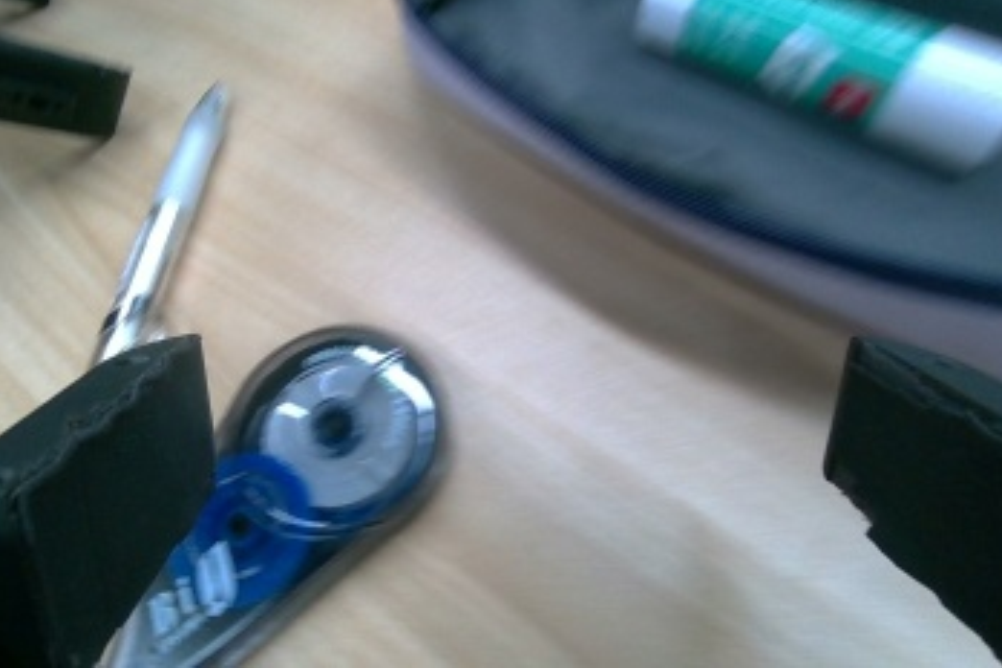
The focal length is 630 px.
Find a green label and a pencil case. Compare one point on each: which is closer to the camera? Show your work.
Green label: pixel (822, 47), depth ≈ 15.8 cm
Pencil case: pixel (551, 59), depth ≈ 18.4 cm
Depths: 15.8 < 18.4
Closer to the camera: green label
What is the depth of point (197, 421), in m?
0.084
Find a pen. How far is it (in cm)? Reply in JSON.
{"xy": [131, 321], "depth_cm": 15.9}
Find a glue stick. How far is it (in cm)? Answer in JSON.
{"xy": [937, 87], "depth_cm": 14.9}
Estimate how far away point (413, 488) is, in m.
0.133
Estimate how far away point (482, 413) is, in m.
0.147
